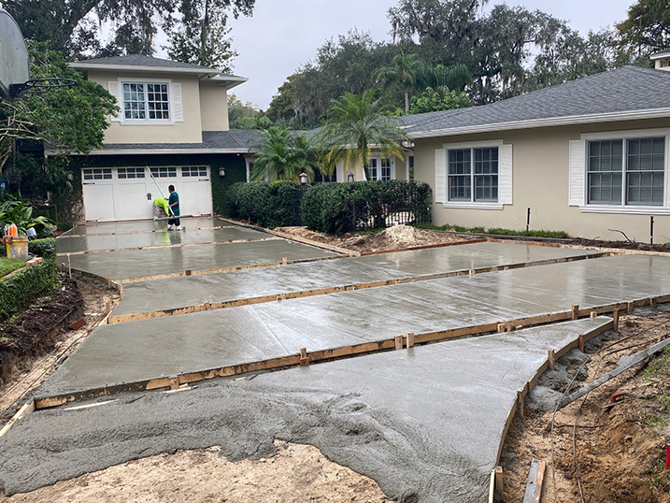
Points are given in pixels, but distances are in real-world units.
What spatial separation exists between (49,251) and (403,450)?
820 cm

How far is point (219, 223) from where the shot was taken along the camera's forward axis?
21.0 metres

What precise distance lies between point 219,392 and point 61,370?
5.27 ft

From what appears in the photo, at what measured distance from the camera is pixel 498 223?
15.5m

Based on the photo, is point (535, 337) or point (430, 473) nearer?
point (430, 473)

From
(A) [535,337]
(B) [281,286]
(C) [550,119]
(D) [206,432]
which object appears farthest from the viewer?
(C) [550,119]

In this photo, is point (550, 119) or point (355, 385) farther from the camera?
point (550, 119)

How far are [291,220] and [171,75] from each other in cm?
980

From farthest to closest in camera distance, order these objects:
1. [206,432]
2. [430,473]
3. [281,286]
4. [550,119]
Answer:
[550,119], [281,286], [206,432], [430,473]

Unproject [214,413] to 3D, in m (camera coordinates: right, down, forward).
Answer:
(-0.88, 1.18, 4.38)

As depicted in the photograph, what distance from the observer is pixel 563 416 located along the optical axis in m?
4.40

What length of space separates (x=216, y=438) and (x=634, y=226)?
11219mm

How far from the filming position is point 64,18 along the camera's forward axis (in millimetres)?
31817

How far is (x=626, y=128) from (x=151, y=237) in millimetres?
12040

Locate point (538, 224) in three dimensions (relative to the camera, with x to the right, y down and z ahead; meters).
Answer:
(4.91, -0.64, 14.53)

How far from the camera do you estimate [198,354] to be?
5.64m

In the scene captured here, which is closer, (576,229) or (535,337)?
(535,337)

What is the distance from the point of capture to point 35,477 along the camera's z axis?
3.58m

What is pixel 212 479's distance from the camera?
3.51 m

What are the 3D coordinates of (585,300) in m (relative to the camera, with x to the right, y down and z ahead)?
(3.06, 0.60, 7.36)

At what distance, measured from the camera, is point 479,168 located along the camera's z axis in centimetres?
1596

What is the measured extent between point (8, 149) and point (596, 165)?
15.9 metres

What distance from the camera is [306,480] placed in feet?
11.5
